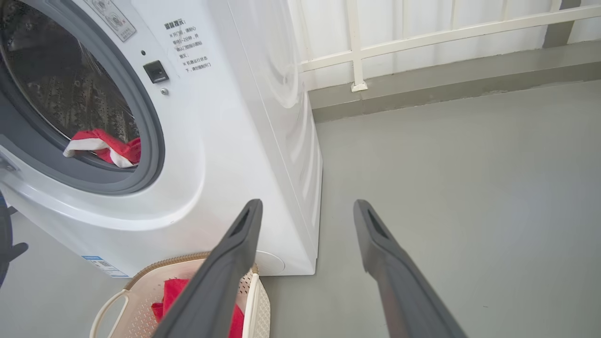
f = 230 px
Find out if the point at x=499, y=317 is farther than 20 cm from the camera -> yes
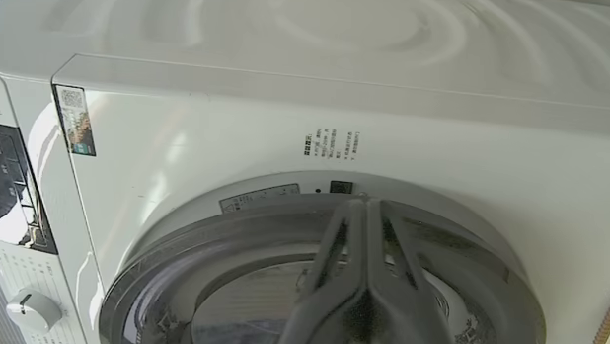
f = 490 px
Find out if the point at x=469, y=113 is farther than 20 cm from the camera -> yes
